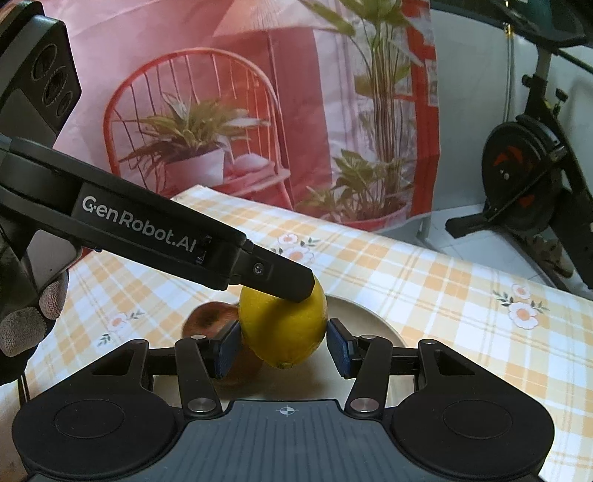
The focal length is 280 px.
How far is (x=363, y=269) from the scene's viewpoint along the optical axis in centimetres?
29.2

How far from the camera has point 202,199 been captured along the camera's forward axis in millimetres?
520

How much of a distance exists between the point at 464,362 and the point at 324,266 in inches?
9.37

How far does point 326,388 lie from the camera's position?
0.19 metres

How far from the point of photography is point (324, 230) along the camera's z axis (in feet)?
1.21

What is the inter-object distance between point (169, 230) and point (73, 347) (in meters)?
0.32

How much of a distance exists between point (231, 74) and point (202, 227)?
0.57 meters

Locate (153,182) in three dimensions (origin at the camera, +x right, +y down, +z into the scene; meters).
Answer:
(-0.304, -0.180, 0.578)

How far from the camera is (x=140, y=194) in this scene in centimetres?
6.3

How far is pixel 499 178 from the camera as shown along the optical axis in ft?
2.91

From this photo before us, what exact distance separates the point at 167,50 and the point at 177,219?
0.59 meters

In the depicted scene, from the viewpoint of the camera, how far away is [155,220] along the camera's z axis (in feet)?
0.23

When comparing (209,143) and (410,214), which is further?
(410,214)

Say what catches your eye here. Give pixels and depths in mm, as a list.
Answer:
- reddish apple (209, 318): 188 mm
- red printed hanging (259, 111): 559 mm
- pale round plate (370, 318): 206 mm

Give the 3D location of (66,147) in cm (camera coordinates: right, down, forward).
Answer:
(-49.9, -25.6, 44.5)

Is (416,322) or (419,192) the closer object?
(416,322)

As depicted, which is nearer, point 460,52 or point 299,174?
point 299,174

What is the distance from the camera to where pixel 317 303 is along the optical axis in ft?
0.44
